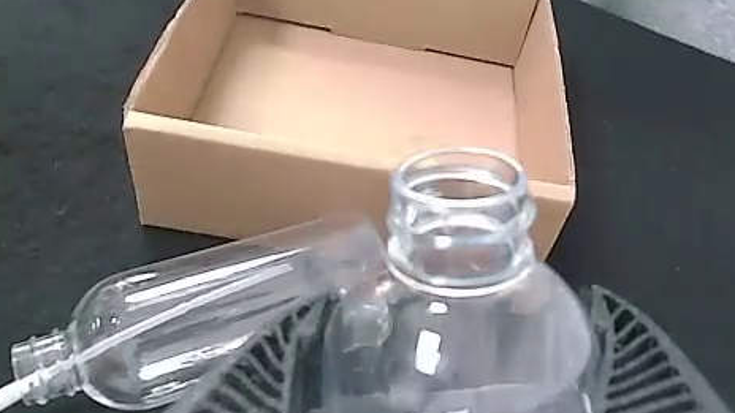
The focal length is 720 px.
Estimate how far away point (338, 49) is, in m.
0.35
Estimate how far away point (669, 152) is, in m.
0.34
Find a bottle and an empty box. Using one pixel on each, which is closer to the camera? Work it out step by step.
Bottle: at (463, 341), depth: about 10.4 cm
Empty box: at (361, 86), depth: about 33.6 cm
Depths: 10.4 < 33.6
Closer: bottle
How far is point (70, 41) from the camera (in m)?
0.32
